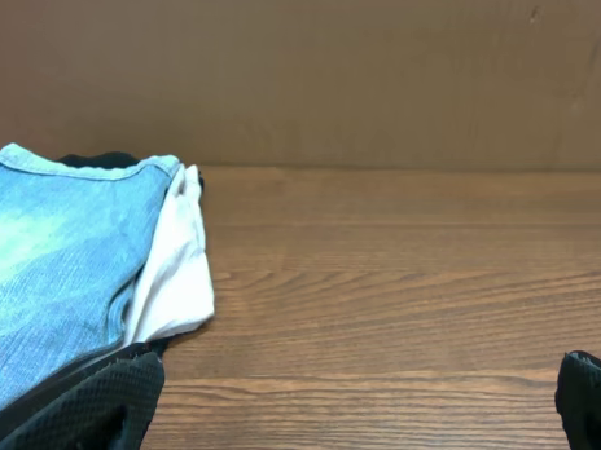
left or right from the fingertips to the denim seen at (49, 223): left
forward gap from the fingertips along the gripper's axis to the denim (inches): 11
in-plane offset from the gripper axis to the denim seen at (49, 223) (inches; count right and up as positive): [-11, -4]
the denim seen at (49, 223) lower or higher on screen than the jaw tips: higher
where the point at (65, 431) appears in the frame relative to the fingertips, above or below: below
